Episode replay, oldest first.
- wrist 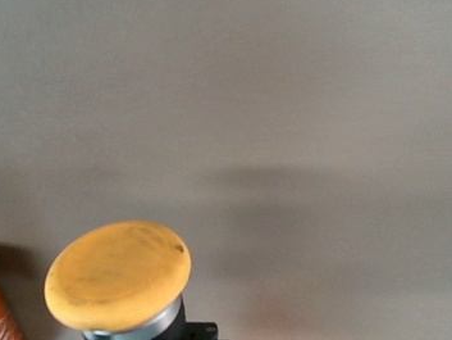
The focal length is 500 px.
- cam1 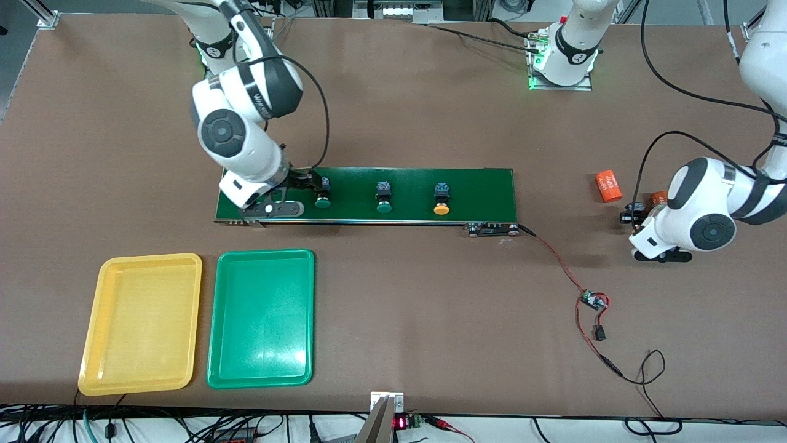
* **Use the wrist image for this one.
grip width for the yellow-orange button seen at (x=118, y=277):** 3.8cm.
